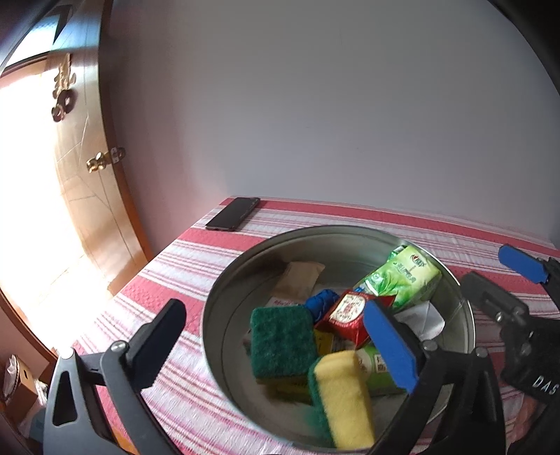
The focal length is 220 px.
Compare the spot at <162, 212> with the spot at <292, 70>: which one is closer to the camera?
=> spot at <292, 70>
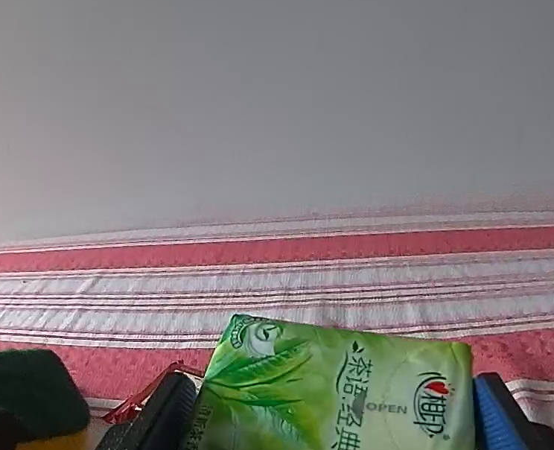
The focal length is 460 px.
Compare the spot at <325, 255> with the spot at <71, 177>: which one is closer to the camera?
=> spot at <325, 255>
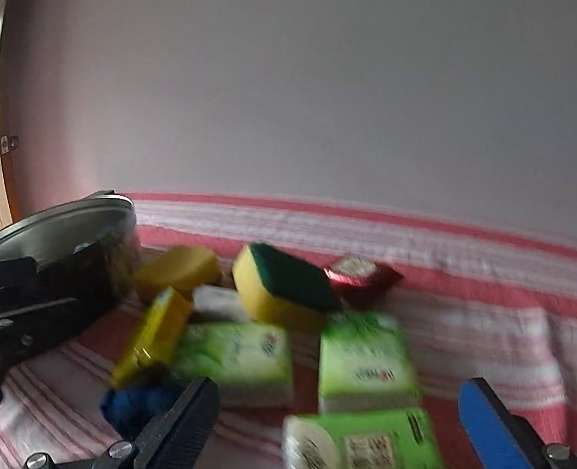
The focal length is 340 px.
Compare the spot at <179, 271> with the spot at <424, 141>: which one is closer to the camera?
=> spot at <179, 271>
